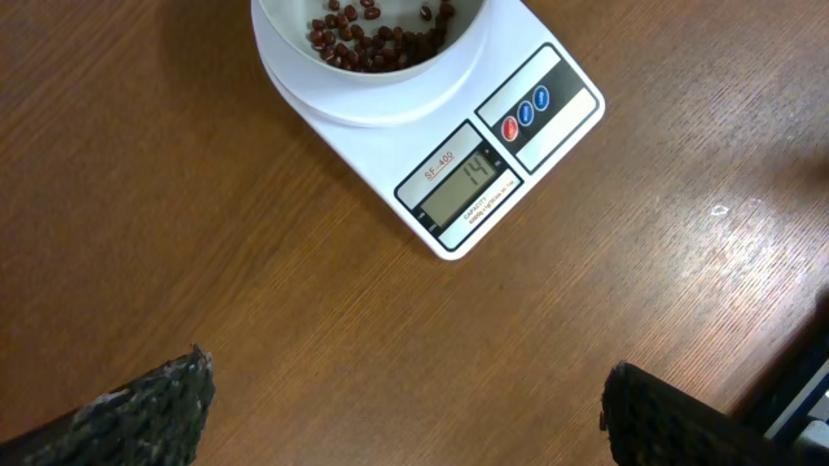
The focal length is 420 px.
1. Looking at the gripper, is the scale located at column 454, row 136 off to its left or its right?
Right
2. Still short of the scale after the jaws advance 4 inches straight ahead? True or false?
True
